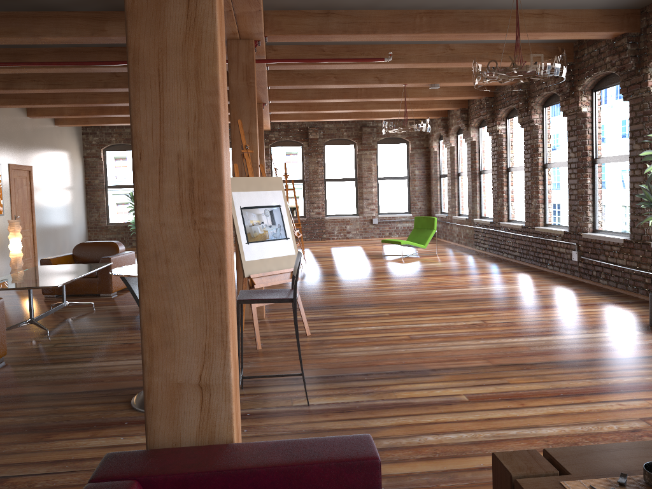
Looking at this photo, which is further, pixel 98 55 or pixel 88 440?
pixel 98 55

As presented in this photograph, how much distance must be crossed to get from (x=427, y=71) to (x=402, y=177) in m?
6.72

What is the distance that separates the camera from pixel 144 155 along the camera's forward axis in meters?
1.82

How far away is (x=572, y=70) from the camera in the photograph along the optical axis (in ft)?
26.3

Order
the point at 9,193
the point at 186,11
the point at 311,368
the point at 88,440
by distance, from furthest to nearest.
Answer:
the point at 9,193, the point at 311,368, the point at 88,440, the point at 186,11

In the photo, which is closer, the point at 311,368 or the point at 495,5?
the point at 311,368

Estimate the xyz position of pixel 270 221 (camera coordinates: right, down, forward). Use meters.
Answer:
(-0.54, 0.03, 5.49)

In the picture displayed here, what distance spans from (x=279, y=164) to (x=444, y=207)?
463 centimetres

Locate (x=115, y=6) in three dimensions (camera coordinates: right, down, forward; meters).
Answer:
(-2.18, -2.20, 5.84)

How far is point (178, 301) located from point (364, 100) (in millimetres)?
9426

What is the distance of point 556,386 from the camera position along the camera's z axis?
390 cm

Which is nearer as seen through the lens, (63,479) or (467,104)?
(63,479)

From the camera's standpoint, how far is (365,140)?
50.7ft

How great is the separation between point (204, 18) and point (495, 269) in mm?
8480

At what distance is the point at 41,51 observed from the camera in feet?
24.1

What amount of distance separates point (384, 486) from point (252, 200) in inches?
128

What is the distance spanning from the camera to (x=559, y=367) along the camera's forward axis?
4.32m

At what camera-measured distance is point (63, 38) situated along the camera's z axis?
6025 millimetres

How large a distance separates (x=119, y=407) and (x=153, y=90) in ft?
8.91

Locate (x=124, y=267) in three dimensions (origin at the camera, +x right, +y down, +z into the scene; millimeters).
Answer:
(-1402, 343, 3923)

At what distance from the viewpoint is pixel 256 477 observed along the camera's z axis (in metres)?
1.67

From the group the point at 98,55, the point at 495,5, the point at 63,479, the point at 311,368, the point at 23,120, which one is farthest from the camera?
the point at 23,120

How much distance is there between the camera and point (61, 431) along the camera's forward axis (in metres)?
3.43
